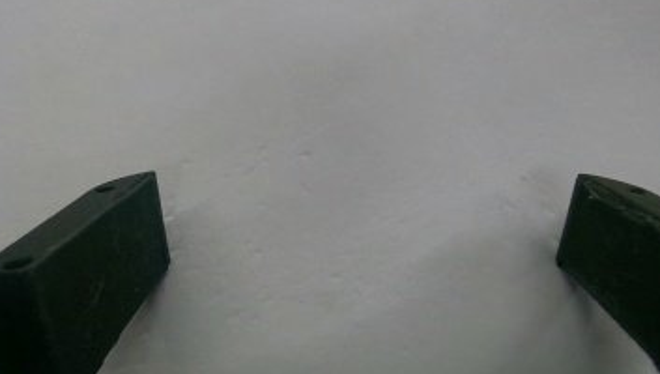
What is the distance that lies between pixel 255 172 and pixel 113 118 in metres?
0.044

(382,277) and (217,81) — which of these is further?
(217,81)

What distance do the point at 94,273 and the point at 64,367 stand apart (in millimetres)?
14

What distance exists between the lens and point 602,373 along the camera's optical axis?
0.285 feet

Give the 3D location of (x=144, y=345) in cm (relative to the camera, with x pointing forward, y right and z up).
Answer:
(9.0, -4.1, -3.5)

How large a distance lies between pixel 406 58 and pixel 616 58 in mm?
63

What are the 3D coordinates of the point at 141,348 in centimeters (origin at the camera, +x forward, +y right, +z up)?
(9.0, -4.2, -3.6)

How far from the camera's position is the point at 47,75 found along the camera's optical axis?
0.119m

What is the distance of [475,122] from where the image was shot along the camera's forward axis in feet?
0.367

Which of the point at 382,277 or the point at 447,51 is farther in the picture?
the point at 447,51

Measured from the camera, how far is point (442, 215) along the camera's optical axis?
0.332 ft

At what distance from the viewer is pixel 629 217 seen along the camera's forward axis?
6.5 centimetres

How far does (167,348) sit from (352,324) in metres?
0.042

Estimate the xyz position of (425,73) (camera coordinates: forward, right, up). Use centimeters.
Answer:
(11.8, 2.8, 3.3)

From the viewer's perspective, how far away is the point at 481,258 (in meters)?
0.097

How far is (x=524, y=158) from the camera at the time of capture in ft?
0.353

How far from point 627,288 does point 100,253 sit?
0.087 metres

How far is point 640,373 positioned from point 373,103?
9.0cm

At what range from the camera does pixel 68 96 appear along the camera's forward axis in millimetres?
116

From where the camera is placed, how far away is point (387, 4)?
12.9 centimetres
